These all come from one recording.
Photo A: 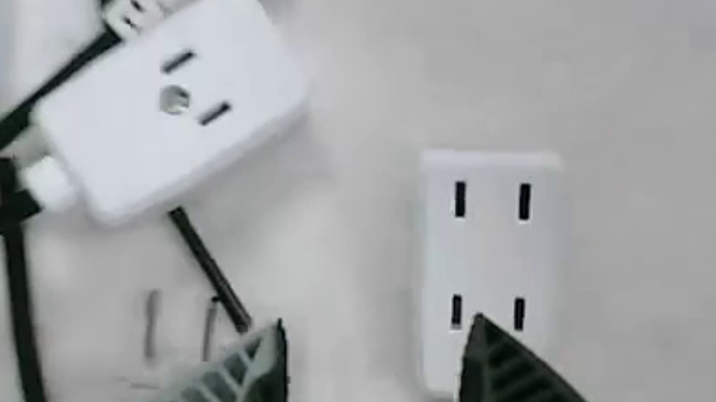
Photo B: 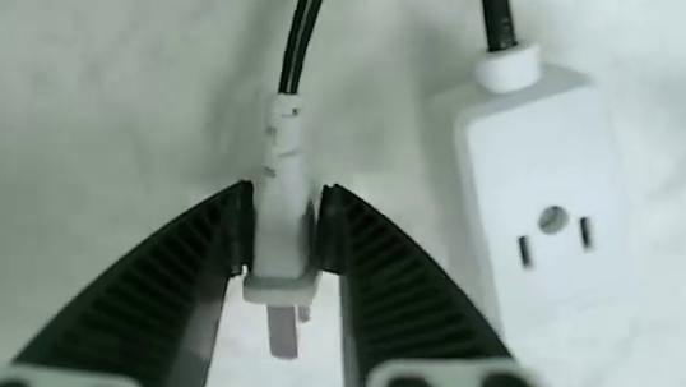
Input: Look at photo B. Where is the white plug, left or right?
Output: right
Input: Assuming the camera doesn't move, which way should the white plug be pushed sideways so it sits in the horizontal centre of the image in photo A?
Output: right
